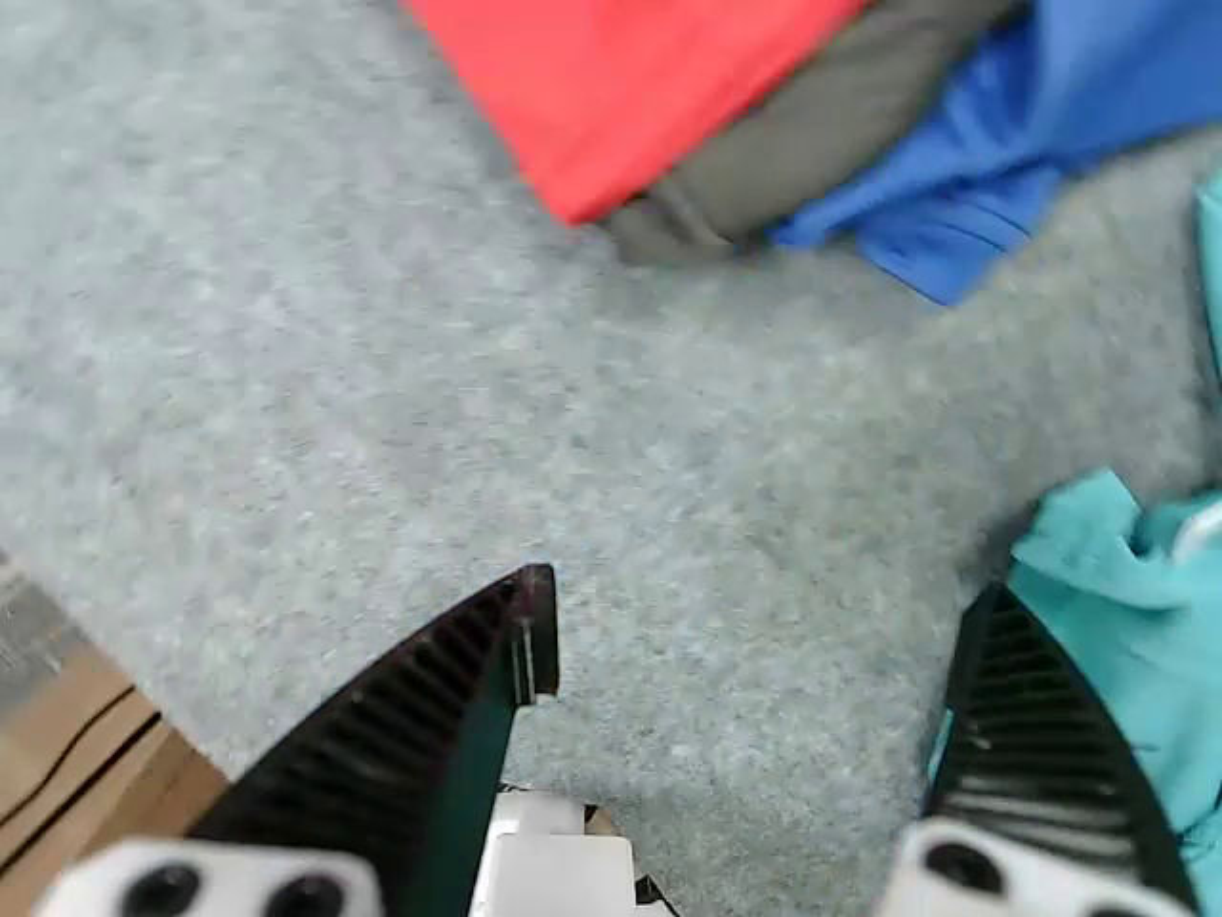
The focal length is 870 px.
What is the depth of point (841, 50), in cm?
16.2
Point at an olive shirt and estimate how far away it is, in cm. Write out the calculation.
Position in the image: (821, 134)
Opposite edges: (785, 82), (857, 171)
Size in pixels = sqrt((857 - 785)**2 + (171 - 82)**2) = 114 px
Real size ~ 2.2 cm
Depth = focal length * real size / size in pixels = 870 * 2.2 / 114 = 16.8 cm
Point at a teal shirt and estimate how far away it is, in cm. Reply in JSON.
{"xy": [1146, 595], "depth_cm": 23.2}
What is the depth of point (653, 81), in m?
0.171
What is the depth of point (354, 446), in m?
0.237
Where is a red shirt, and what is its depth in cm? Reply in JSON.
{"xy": [611, 79], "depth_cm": 17.5}
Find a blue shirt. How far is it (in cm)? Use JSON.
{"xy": [1089, 115], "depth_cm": 17.7}
